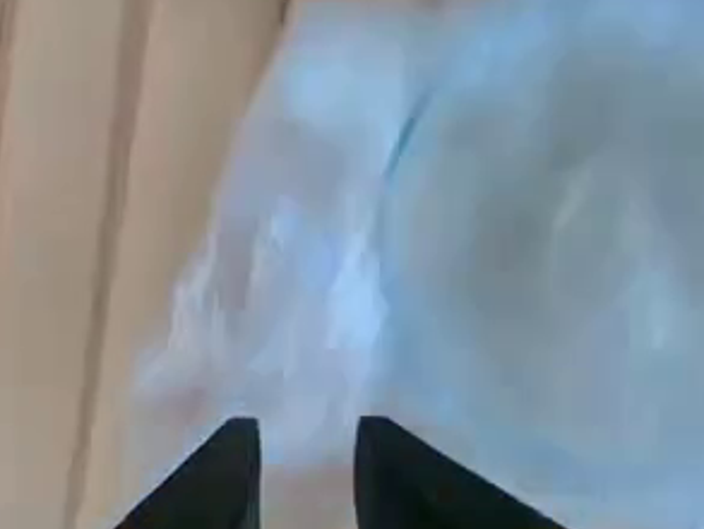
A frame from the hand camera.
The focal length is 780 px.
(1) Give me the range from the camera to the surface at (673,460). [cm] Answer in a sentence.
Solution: The surface at (673,460) sits 24.3 cm from the camera.
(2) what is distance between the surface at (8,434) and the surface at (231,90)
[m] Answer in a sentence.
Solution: From the surface at (8,434) to the surface at (231,90) it is 0.135 m.
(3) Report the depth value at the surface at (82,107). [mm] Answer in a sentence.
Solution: In camera coordinates, the surface at (82,107) has a depth of 245 mm.
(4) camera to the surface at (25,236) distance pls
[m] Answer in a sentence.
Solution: The camera sees the surface at (25,236) at a depth of 0.246 m.
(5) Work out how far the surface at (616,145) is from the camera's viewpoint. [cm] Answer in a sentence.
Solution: The distance between the lens and the surface at (616,145) is 24.3 cm.
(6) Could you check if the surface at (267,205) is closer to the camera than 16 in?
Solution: Yes
